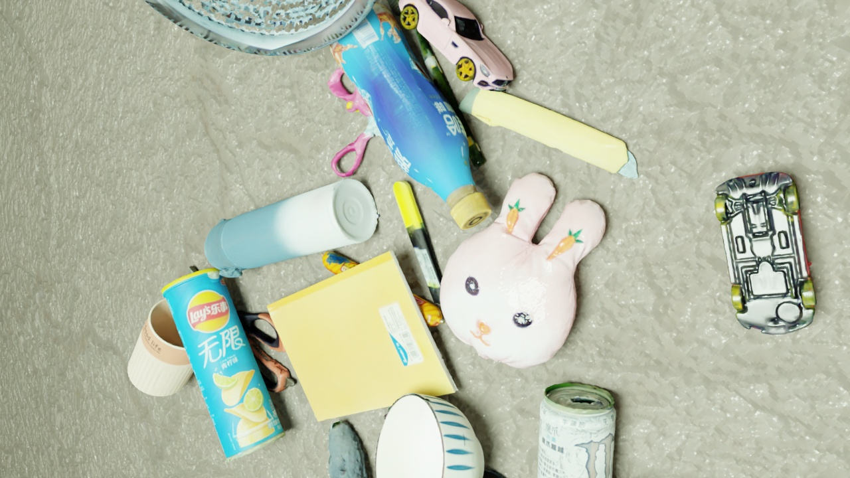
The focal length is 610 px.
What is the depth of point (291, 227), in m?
0.613
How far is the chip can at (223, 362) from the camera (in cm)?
70.3
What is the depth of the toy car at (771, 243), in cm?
40.2
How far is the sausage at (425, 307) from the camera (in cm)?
60.6
